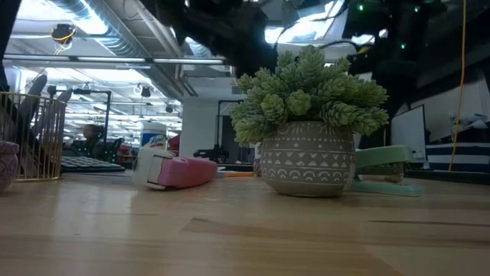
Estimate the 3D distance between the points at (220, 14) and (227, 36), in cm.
7.7
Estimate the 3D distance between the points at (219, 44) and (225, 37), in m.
0.017
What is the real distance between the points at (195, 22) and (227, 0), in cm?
7.7
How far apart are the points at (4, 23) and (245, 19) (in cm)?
38.5
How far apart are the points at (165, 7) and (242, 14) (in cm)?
15.2
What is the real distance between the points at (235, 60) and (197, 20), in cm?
9.7
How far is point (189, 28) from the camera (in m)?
0.456
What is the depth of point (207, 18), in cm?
44.7
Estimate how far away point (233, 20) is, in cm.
37.1
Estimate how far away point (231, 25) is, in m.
0.370
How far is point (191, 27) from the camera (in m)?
0.453
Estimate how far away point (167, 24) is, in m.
0.478
